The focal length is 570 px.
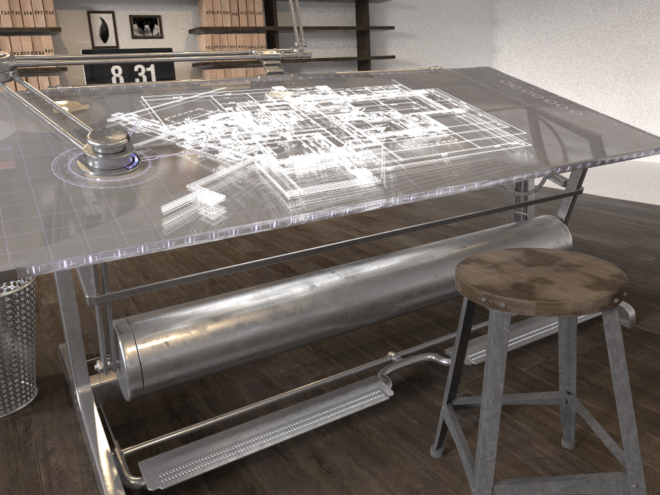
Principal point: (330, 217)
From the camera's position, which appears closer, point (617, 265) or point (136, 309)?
point (136, 309)

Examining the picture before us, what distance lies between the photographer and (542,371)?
68.6 inches

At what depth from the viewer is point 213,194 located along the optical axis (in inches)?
49.5

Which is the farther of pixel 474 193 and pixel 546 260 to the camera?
pixel 474 193

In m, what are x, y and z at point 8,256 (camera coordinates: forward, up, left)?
(0.98, -0.07, 0.55)

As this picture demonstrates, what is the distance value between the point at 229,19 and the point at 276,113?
330cm

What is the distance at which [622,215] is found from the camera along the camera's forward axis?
11.3 feet

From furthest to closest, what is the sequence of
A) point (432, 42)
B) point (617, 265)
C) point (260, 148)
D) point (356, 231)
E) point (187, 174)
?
1. point (432, 42)
2. point (356, 231)
3. point (617, 265)
4. point (260, 148)
5. point (187, 174)

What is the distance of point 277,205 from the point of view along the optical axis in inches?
49.0

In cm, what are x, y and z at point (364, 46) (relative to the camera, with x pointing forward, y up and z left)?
(554, 166, -33)

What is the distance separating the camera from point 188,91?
1.83m

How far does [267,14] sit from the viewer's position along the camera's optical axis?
506cm

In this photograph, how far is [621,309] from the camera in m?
2.04

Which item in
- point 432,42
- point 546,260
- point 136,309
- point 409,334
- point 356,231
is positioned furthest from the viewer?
point 432,42

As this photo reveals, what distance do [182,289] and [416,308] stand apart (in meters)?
1.26

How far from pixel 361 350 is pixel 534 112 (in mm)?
1051

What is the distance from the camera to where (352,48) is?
564 centimetres

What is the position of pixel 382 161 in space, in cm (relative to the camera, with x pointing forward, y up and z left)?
(152, 15, -14)

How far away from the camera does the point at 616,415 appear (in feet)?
4.94

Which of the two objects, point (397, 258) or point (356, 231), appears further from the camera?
point (356, 231)

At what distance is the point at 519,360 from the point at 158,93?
141 cm

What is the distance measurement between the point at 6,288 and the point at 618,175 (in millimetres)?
4476

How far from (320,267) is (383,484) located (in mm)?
1549
